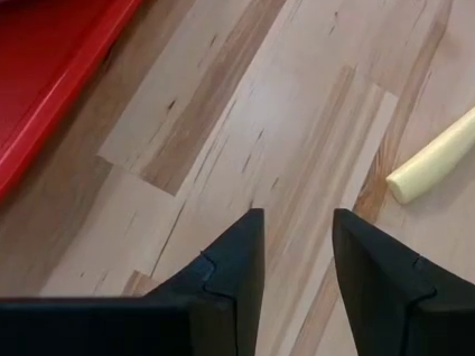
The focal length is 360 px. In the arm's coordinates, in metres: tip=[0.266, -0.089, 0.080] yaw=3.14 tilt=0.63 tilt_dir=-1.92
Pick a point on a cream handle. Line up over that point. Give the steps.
Cream handle: at (428, 167)
Spot straight below the gripper: (252, 239)
Gap right in the picture ≈ 0.095 m
Gap up in the picture ≈ 0.039 m
Picture right, in the arm's axes = (cos(yaw), sin(yaw)) = (cos(3.14), sin(3.14)) = (-1.000, 0.002)
Picture up, in the arm's axes = (-sin(yaw), cos(yaw)) = (-0.002, -1.000)
Move = gap right * picture right + gap up * picture up = 0.095 * (-1.000, 0.002) + 0.039 * (-0.002, -1.000) = (-0.095, -0.039) m
Goal = tip + move = (0.266, -0.089) + (-0.095, -0.039) = (0.171, -0.128) m
Distance to move = sqrt((-0.095)^2 + (-0.039)^2) = 0.103 m
Lined up before moving (within 0.02 m)? 0.103 >= 0.02, so no
